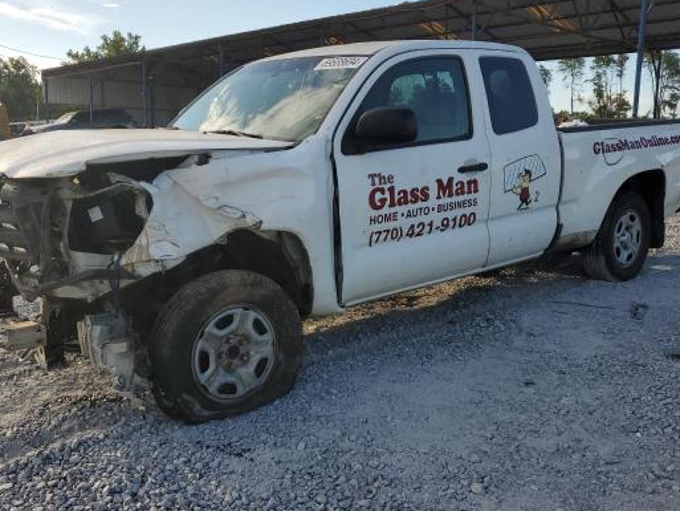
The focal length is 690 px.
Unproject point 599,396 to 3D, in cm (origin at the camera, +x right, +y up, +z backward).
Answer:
(145, -78, -389)

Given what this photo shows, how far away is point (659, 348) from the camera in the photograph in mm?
4652

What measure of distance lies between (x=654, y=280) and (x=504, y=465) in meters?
4.07

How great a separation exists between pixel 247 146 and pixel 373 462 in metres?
1.71

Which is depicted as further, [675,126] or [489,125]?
[675,126]

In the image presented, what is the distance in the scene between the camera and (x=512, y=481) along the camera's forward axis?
119 inches

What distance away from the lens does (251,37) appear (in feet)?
73.5

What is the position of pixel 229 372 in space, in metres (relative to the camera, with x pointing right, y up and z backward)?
(-0.58, -0.61, -3.58)

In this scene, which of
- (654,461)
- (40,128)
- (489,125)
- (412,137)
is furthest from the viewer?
(40,128)

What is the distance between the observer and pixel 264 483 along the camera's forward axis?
2978 millimetres

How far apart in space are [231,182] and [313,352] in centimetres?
160

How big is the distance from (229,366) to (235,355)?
7 centimetres

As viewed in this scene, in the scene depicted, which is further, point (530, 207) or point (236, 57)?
point (236, 57)

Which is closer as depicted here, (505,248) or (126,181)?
(126,181)

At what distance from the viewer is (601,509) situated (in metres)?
2.81

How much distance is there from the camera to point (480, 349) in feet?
15.4

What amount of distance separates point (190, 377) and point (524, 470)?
5.35 ft

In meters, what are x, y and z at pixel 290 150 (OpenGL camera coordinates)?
(-0.27, 0.57, -3.74)

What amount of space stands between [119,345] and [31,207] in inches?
30.7

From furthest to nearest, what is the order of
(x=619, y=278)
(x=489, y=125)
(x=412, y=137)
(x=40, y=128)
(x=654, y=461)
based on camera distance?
(x=40, y=128)
(x=619, y=278)
(x=489, y=125)
(x=412, y=137)
(x=654, y=461)

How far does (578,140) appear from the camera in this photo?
558cm

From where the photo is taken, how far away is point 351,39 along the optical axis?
72.8 feet

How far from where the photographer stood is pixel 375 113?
385cm
